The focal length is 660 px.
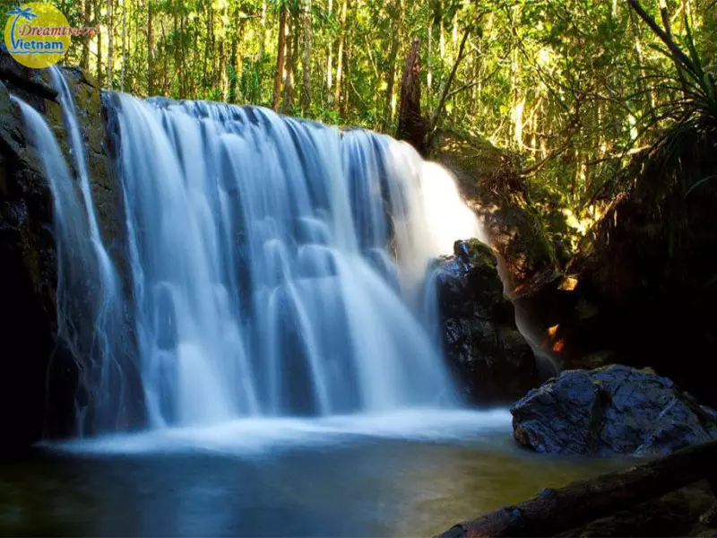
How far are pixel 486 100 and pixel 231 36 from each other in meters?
8.83

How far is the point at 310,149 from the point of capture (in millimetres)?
10039

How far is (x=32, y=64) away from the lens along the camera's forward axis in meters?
6.88

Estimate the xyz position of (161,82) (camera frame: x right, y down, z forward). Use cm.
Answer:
(-770, -728, 2580)

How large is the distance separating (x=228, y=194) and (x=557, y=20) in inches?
221

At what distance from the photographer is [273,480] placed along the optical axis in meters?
4.67

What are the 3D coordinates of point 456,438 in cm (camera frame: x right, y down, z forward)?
(94, 163, 631)

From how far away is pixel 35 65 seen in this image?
687 cm

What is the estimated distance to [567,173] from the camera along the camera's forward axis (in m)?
16.2

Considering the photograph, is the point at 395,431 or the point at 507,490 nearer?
the point at 507,490

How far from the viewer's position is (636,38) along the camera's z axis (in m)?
11.4

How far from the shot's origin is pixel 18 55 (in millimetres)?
6957

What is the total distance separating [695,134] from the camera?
4.02 metres

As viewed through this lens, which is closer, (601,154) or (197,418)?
(197,418)

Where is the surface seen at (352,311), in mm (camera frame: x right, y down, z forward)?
(-75, 551, 8531)

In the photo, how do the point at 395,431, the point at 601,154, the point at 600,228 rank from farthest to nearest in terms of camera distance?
the point at 601,154 > the point at 600,228 > the point at 395,431

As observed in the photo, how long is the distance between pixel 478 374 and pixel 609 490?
6137 mm

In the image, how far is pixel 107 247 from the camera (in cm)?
674

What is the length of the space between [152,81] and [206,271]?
1749cm

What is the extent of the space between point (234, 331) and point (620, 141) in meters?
9.05

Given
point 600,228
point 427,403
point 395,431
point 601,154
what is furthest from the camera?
point 601,154

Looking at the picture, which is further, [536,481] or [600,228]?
[600,228]

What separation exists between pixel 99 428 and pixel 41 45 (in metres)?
4.37
